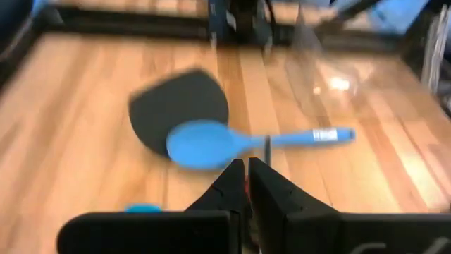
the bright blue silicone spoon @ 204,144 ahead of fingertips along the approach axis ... 16.1 centimetres
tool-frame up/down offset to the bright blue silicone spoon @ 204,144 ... down: 5.8 centimetres
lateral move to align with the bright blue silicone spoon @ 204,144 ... left: 3.8 centimetres
